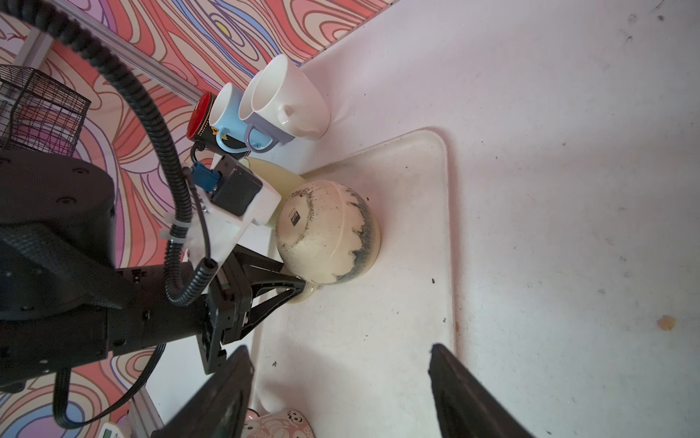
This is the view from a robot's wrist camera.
- Taking the point where the gripper's fingers meet when closed as the origin, give the x, y, z location of the white mug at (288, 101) in cm along the camera axes, x right, y down, z forward.
= [-6.2, -19.5, 22.8]
